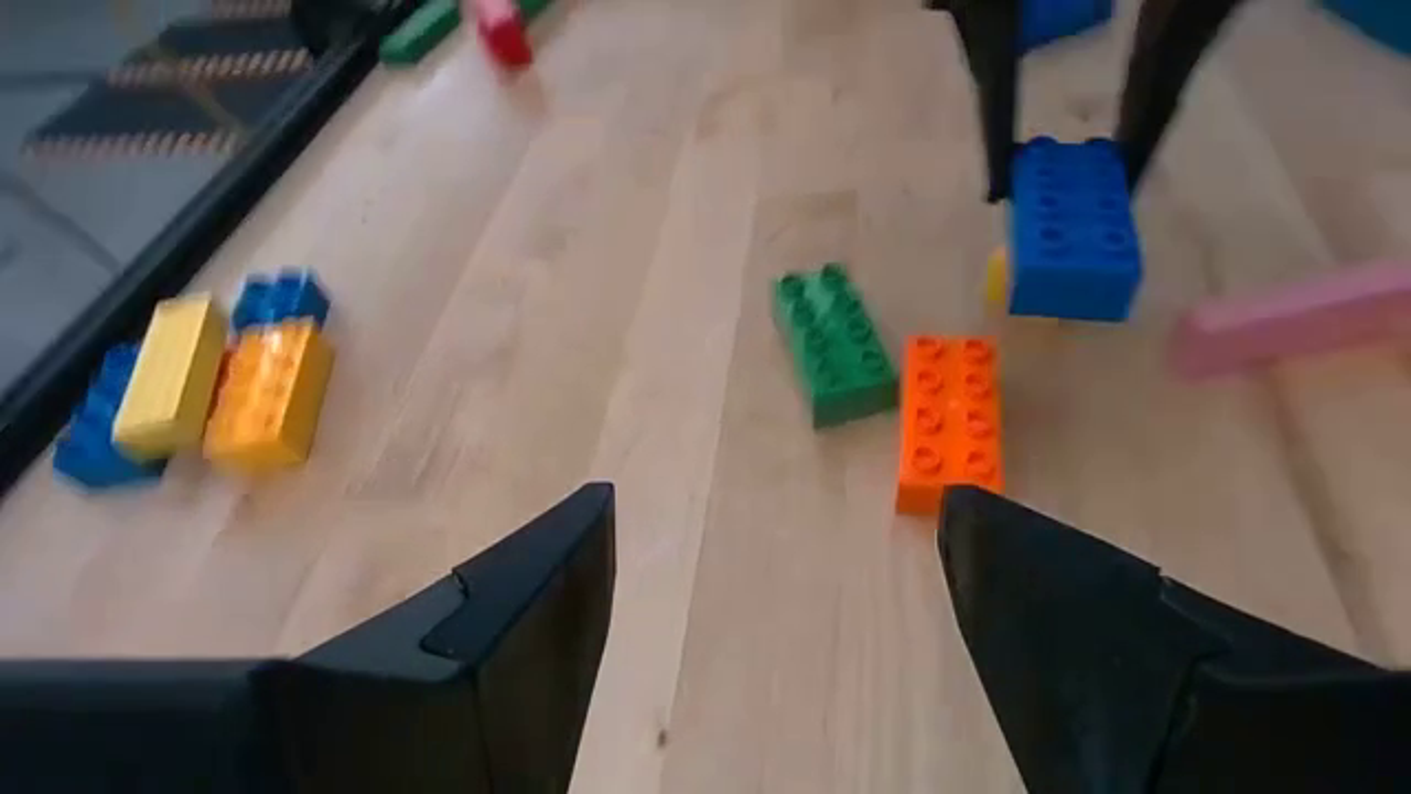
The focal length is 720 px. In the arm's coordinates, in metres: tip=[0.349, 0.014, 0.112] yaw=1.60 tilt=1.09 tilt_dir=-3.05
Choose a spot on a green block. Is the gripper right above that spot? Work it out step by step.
Green block: at (845, 367)
Spot straight below the gripper: (800, 761)
Gap right in the image ~ 0.027 m
Gap up in the image ~ 0.123 m
Image right, in the arm's axes = (cos(yaw), sin(yaw)) = (cos(1.60), sin(1.60)) = (-0.029, 1.000)
Image up, in the arm's axes = (-sin(yaw), cos(yaw)) = (-1.000, -0.029)
Move = gap right * image right + gap up * image up = 0.027 * (-0.029, 1.000) + 0.123 * (-1.000, -0.029) = (-0.124, 0.023) m
Goal = tip + move = (0.349, 0.014) + (-0.124, 0.023) = (0.225, 0.037) m
Distance to move = sqrt((-0.124)**2 + 0.023**2) = 0.126 m
Lined up (within 0.02 m)? 0.126 >= 0.02, so no
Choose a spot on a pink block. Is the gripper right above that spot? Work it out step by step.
Pink block: at (1339, 309)
Spot straight below the gripper: (800, 761)
Gap right in the image ~ 0.194 m
Gap up in the image ~ 0.125 m
Image right, in the arm's axes = (cos(yaw), sin(yaw)) = (cos(1.60), sin(1.60)) = (-0.029, 1.000)
Image up, in the arm's axes = (-sin(yaw), cos(yaw)) = (-1.000, -0.029)
Move = gap right * image right + gap up * image up = 0.194 * (-0.029, 1.000) + 0.125 * (-1.000, -0.029) = (-0.131, 0.190) m
Goal = tip + move = (0.349, 0.014) + (-0.131, 0.190) = (0.218, 0.204) m
Distance to move = sqrt((-0.131)**2 + 0.190**2) = 0.231 m
Lined up (within 0.02 m)? 0.231 >= 0.02, so no
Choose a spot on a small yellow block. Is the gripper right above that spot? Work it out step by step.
Small yellow block: at (159, 422)
Spot straight below the gripper: (800, 761)
Gap right in the image ~ -0.226 m
Gap up in the image ~ 0.112 m
Image right, in the arm's axes = (cos(yaw), sin(yaw)) = (cos(1.60), sin(1.60)) = (-0.029, 1.000)
Image up, in the arm's axes = (-sin(yaw), cos(yaw)) = (-1.000, -0.029)
Move = gap right * image right + gap up * image up = -0.226 * (-0.029, 1.000) + 0.112 * (-1.000, -0.029) = (-0.105, -0.229) m
Goal = tip + move = (0.349, 0.014) + (-0.105, -0.229) = (0.244, -0.215) m
Distance to move = sqrt((-0.105)**2 + (-0.229)**2) = 0.252 m
Lined up (within 0.02 m)? 0.252 >= 0.02, so no
